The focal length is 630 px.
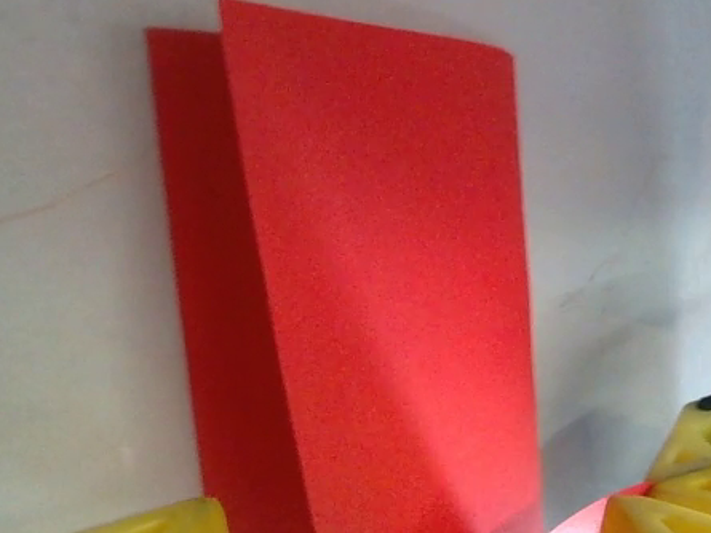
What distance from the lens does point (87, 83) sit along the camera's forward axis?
87mm

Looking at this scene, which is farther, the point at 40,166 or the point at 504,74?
the point at 504,74

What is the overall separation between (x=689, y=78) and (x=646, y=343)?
112mm

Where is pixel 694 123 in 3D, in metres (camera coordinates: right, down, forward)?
(0.146, -0.062, 0.263)

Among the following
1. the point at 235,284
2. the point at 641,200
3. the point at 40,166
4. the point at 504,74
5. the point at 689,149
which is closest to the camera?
the point at 40,166

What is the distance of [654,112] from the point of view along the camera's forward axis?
0.228m

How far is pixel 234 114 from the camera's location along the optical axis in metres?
0.098

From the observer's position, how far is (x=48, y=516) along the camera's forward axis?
0.092 meters

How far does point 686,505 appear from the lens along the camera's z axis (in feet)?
0.454

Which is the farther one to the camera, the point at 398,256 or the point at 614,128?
the point at 614,128

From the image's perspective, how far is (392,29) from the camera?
0.123m

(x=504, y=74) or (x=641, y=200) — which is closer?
(x=504, y=74)

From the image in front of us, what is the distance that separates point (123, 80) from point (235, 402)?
5.4 centimetres

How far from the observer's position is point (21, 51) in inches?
3.21

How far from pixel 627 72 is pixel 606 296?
0.078 meters

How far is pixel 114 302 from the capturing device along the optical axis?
94 mm

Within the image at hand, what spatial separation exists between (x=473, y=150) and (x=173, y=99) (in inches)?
2.89

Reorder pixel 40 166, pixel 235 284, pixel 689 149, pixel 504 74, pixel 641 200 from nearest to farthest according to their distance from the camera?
1. pixel 40 166
2. pixel 235 284
3. pixel 504 74
4. pixel 641 200
5. pixel 689 149

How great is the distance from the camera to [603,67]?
193 millimetres

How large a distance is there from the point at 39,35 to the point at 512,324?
0.123 metres

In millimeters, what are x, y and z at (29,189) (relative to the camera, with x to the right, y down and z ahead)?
(-42, -10, 84)

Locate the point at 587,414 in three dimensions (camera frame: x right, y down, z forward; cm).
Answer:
(8.7, 5.6, 22.9)

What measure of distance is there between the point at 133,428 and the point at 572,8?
6.13 inches
